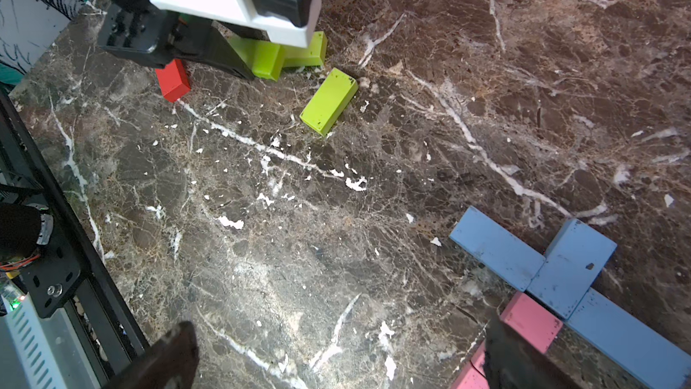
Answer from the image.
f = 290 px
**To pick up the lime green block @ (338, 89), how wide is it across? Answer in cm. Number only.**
3.2

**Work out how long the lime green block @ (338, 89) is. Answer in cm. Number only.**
6.1

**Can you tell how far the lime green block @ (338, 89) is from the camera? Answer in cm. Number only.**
28.5

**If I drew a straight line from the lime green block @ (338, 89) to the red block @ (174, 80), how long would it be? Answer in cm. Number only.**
21.5

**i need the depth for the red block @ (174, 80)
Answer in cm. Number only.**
35.2

